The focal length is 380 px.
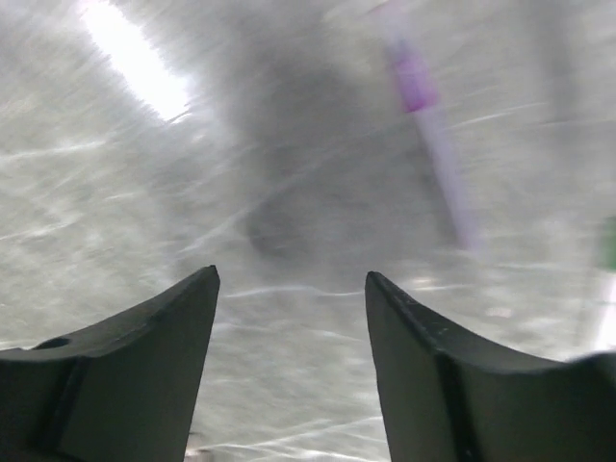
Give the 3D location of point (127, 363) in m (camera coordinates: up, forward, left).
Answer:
(-0.027, 0.076, 0.037)

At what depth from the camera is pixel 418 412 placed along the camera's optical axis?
82mm

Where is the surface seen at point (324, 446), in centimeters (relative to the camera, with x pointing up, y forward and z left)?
(-16.1, 28.3, -1.4)

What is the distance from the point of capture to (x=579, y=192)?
7.02 inches

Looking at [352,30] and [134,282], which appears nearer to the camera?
[352,30]

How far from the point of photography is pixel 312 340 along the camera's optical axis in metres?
0.221

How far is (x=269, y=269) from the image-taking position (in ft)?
0.630

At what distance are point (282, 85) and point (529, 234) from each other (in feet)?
0.467

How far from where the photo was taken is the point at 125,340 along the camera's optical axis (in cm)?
7.9

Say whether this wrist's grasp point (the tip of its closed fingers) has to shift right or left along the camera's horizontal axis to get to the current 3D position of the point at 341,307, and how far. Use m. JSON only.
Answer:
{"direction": "right", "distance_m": 0.025}

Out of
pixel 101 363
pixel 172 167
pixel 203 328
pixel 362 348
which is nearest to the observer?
pixel 101 363

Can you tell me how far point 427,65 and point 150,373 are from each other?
14.0 centimetres

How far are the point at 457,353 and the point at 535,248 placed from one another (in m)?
0.152

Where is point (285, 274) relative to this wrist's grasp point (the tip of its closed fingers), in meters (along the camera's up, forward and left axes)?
(-0.004, 0.045, 0.005)

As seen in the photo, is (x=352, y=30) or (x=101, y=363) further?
(x=352, y=30)

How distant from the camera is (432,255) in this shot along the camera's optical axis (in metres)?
0.193

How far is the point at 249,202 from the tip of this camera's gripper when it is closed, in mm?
43

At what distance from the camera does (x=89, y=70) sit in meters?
0.139

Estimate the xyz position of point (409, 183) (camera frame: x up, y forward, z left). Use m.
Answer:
(0.023, 0.171, -0.047)

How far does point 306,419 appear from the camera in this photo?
0.263 m

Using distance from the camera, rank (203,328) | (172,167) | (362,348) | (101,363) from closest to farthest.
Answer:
(101,363) < (203,328) < (172,167) < (362,348)

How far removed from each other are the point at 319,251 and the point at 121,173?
96mm

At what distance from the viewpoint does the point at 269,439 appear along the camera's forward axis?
0.274m

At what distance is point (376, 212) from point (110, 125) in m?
0.120

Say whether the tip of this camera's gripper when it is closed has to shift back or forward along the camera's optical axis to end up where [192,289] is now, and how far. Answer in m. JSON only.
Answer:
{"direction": "back", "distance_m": 0.032}

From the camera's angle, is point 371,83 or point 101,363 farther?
point 371,83

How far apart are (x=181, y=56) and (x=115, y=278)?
0.375 ft
